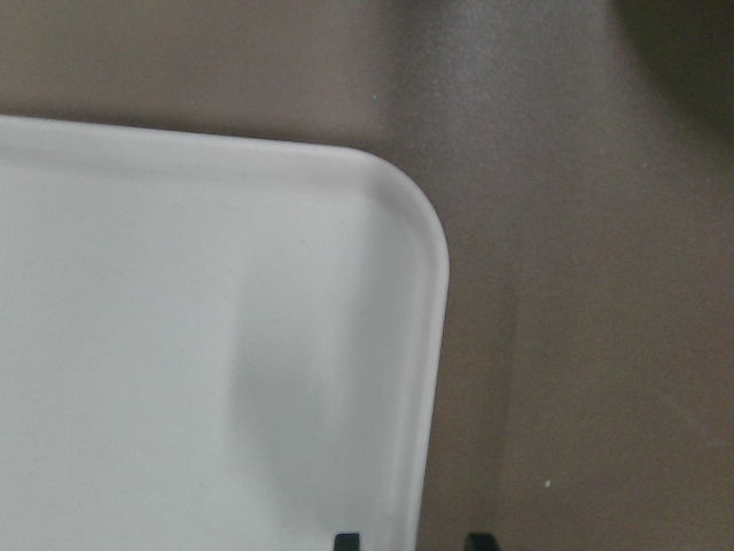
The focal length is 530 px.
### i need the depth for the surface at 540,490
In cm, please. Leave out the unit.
15.1

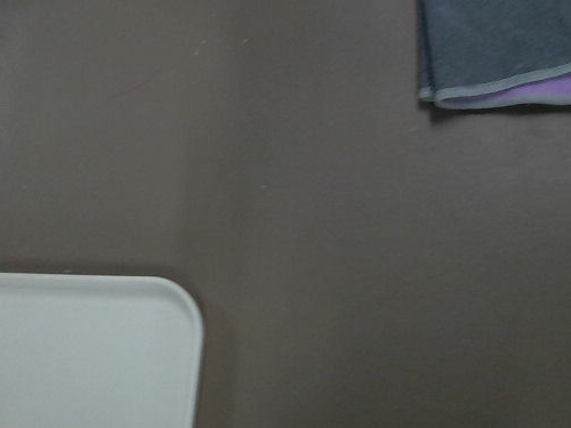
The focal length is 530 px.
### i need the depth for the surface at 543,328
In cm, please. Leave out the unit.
26.0

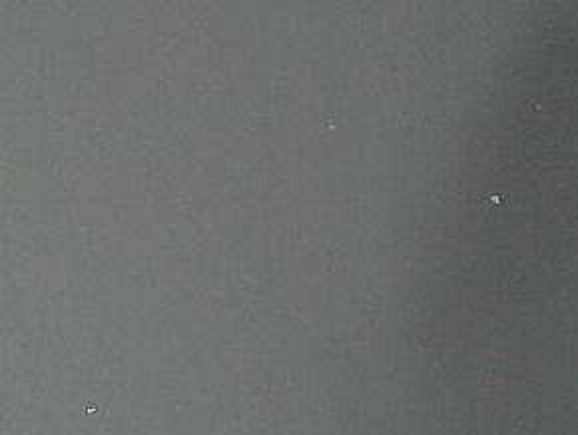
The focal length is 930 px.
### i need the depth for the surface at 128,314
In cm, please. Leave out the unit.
36.4

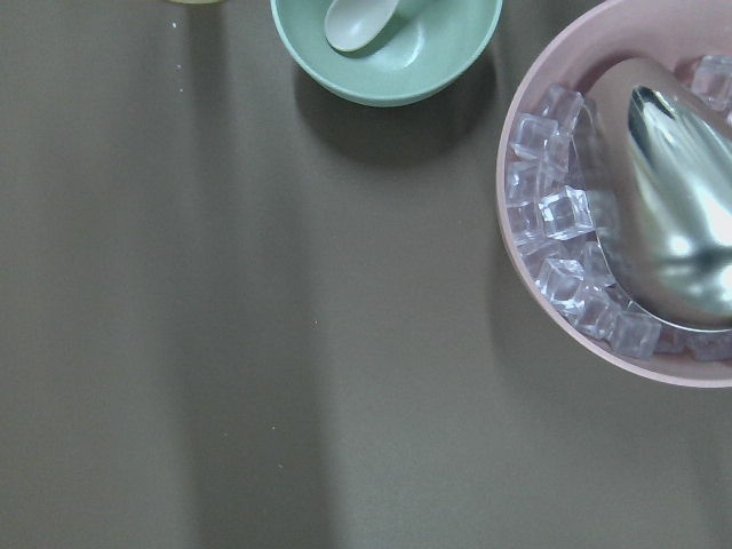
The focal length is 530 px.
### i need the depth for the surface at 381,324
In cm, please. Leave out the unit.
35.0

